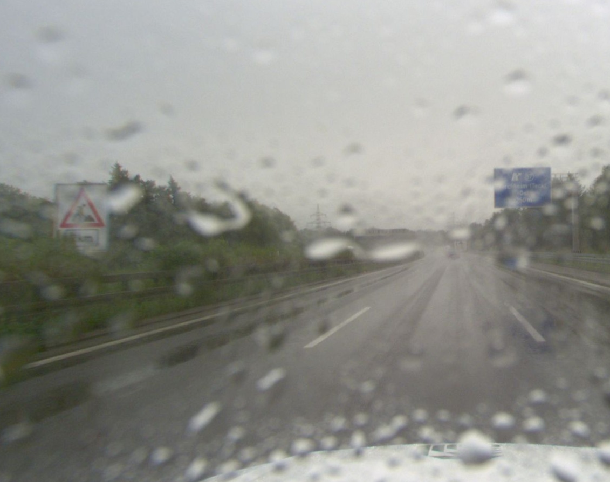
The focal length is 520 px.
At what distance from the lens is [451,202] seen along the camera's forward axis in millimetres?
48170

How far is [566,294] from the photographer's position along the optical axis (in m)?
44.2

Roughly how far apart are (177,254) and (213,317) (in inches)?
90.6

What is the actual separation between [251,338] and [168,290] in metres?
6.42

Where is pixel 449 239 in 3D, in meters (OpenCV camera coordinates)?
(13.80, -0.14, 48.34)

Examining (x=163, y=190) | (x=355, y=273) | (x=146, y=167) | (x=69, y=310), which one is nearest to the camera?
(x=69, y=310)

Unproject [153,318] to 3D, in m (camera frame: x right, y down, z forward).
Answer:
(-3.34, 1.84, 13.88)

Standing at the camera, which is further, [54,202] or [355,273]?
[355,273]

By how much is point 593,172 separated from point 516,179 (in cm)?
709

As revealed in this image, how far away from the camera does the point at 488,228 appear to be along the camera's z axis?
1858 inches

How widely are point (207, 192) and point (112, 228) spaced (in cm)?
225

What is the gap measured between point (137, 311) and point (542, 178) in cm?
4145

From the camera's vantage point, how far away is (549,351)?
45.0 metres

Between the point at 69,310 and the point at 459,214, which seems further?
the point at 459,214

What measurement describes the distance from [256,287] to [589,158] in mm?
36463

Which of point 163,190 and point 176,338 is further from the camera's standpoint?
point 176,338

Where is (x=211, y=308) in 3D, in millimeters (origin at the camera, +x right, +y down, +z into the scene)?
(-2483, 1943, 16652)

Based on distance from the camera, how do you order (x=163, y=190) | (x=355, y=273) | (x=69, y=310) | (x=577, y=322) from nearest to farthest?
(x=69, y=310), (x=163, y=190), (x=355, y=273), (x=577, y=322)

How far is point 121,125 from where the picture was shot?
14.1 metres

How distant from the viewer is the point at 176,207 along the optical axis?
47.3 ft

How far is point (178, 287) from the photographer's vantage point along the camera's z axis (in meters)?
15.8

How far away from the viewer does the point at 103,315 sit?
12.4m

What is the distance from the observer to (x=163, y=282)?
51.0 ft
